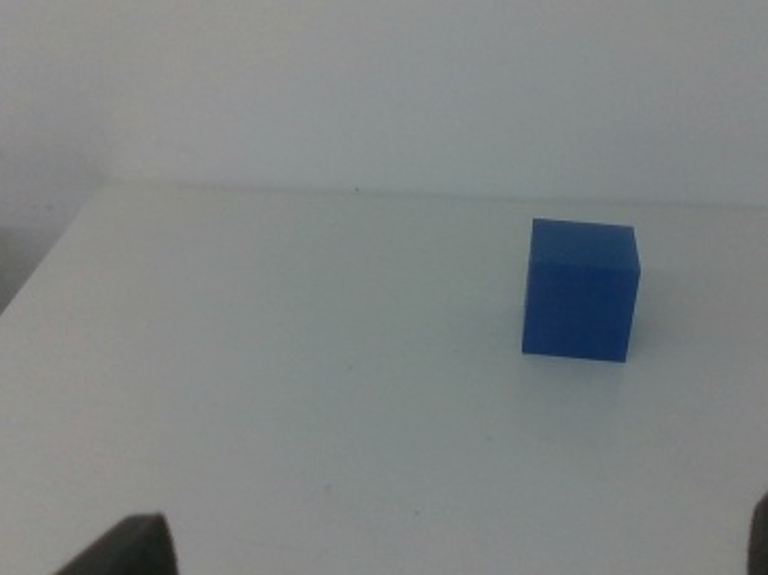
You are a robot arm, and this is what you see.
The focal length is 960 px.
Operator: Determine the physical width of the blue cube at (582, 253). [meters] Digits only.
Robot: 0.050
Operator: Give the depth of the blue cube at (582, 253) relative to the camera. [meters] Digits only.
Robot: 0.448
